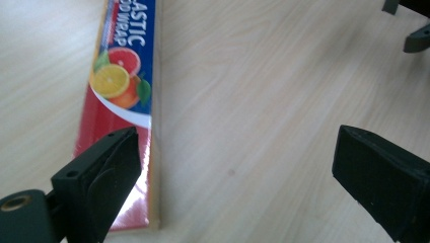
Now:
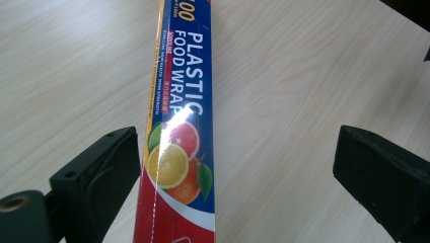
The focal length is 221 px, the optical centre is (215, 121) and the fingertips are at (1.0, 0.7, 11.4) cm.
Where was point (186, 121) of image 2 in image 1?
[128, 49]
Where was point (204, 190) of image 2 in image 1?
[142, 99]
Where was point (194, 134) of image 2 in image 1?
[135, 58]
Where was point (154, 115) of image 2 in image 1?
[101, 47]
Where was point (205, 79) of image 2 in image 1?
[148, 21]
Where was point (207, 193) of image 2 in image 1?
[144, 101]
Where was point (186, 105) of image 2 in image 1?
[129, 38]
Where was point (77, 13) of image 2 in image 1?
out of view
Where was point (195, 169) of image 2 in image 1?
[135, 84]
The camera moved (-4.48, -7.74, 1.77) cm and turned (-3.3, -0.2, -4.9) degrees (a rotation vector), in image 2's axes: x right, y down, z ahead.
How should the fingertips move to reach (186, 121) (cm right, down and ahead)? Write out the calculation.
Match in image 1: (128, 49)
Lens distortion: small
With the camera's turn undone = (128, 49) rotated by (3.3, 0.2, 4.9) degrees = (134, 27)
Shift in y = 27 - 121 = -94 px
Pixels from centre = 27 - 121 = -94 px
Depth = (focal length * move down - pixels from centre * move ahead) / shift = (221 * (-7.74) - (-94) * 1.77) / (-94) = (-1710.54 - (-166.38)) / (-94) = -1544.16 / (-94) = 16.4 cm
Right of the camera = (x - centre x) * depth / focal length = (186 - 215) * 16.4 / 221 = -2.2 cm
Down from the camera = (y - centre y) * depth / focal length = (121 - 121) * 16.4 / 221 = 0.0 cm
From the fingertips = (right, down, depth) - fingertips = (-2.2, 0.0, 16.4) - (1.0, 0.7, 11.4) = (-3.2, -0.7, 5.0) cm
Would closing now pinch that exact spot? no
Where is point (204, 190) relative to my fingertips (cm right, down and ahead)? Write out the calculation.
Match in image 1: (142, 99)
Lens distortion: small
With the camera's turn undone = (142, 99) rotated by (3.3, 0.2, 4.9) degrees = (145, 80)
Shift in y = 80 - 190 = -110 px
Pixels from centre = 80 - 121 = -41 px
Depth = (focal length * move down - pixels from centre * move ahead) / shift = (221 * (-7.74) - (-41) * 1.77) / (-110) = (-1710.54 - (-72.57)) / (-110) = -1637.97 / (-110) = 14.9 cm
Right of the camera = (x - centre x) * depth / focal length = (204 - 215) * 14.9 / 221 = -0.7 cm
Down from the camera = (y - centre y) * depth / focal length = (190 - 121) * 14.9 / 221 = 4.7 cm
From the fingertips = (right, down, depth) - fingertips = (-0.7, 4.7, 14.9) - (1.0, 0.7, 11.4) = (-1.7, 4.0, 3.5) cm
Would closing now pinch that exact spot? no
